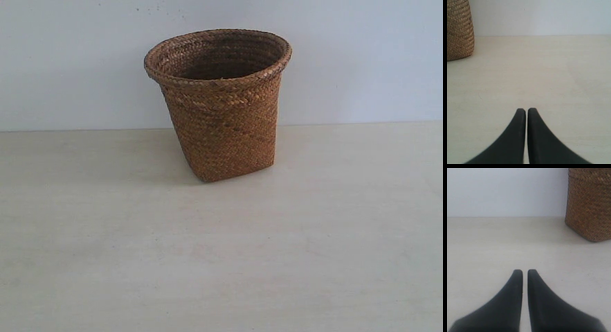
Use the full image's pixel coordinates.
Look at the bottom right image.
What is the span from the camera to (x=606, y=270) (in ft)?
1.352

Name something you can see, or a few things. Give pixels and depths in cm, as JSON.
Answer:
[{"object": "basket", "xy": [600, 206], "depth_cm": 45.0}]

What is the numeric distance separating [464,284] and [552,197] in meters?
0.448

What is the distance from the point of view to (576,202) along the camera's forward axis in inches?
19.70

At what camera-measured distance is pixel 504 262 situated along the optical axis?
0.425 metres

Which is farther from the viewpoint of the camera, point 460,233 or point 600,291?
point 460,233

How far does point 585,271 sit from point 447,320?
0.303m

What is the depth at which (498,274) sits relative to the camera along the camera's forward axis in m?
0.388

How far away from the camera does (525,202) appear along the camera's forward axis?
63.9 cm

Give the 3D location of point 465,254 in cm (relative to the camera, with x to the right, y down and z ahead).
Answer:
(-17.1, 1.0, 45.1)

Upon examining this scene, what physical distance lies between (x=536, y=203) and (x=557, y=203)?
0.083 metres

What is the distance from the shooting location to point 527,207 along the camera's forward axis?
0.650 m

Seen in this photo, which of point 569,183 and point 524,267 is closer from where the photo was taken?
point 524,267

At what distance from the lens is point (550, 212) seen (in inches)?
26.37

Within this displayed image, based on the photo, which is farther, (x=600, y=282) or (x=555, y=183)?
(x=555, y=183)

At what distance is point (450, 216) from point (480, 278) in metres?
0.387

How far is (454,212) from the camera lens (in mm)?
642

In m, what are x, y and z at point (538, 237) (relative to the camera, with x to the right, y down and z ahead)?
(0.030, -0.039, 0.532)
